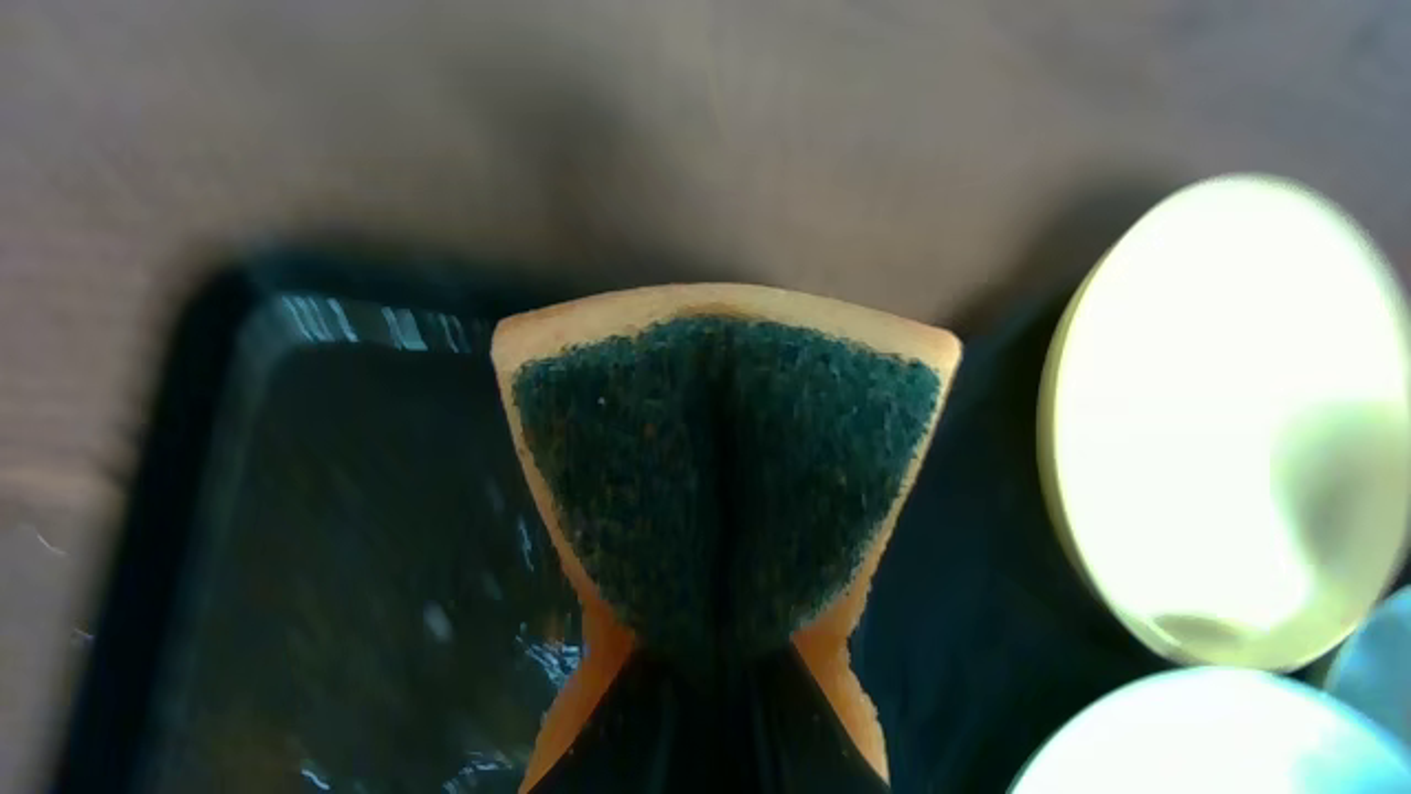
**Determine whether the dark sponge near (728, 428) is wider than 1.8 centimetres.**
Yes.

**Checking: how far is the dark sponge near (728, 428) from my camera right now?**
Roughly 79 millimetres from the viewpoint.

